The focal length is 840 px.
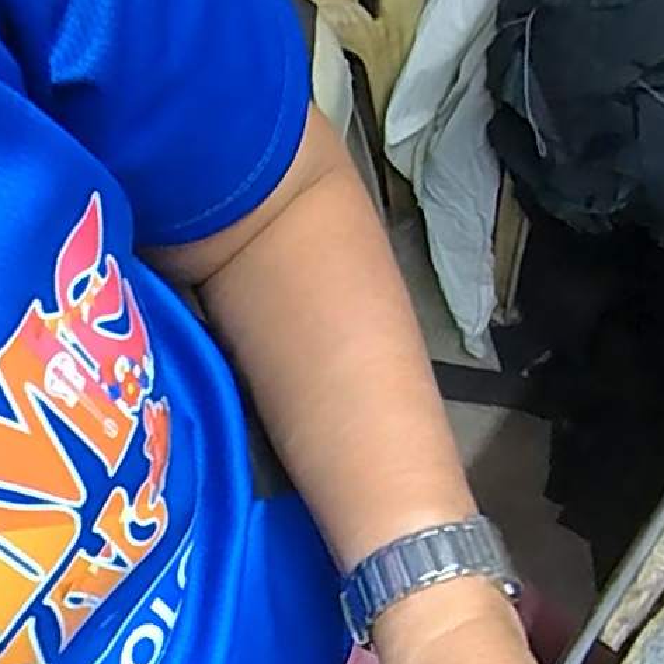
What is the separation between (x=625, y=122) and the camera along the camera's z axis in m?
0.757

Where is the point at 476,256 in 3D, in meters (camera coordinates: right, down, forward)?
(0.193, -0.101, 1.110)

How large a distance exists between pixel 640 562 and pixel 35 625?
25.9 centimetres

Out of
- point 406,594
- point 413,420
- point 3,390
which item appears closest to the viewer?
point 3,390

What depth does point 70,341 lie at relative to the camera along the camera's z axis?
0.190 m

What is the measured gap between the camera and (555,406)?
1149 mm

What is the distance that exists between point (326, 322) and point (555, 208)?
0.641m

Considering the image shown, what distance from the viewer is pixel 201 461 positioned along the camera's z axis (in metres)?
0.273

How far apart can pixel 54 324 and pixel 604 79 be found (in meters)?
0.684

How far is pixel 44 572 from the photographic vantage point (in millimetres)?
184

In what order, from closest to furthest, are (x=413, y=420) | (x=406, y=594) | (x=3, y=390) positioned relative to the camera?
(x=3, y=390) < (x=406, y=594) < (x=413, y=420)

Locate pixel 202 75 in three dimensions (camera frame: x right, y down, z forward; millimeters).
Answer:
(-36, -72, 239)

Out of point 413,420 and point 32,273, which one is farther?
point 413,420

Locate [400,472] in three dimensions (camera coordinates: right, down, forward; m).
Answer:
(0.022, 0.044, 0.263)

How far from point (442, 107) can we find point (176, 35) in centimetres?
94.1

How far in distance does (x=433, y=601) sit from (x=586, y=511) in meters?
0.918

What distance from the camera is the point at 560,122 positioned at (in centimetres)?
81.9

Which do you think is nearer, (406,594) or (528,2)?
(406,594)

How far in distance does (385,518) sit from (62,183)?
13.5 centimetres

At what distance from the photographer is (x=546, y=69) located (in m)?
0.816

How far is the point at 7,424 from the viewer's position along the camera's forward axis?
174 mm

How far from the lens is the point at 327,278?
0.298 m

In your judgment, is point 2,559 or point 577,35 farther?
point 577,35
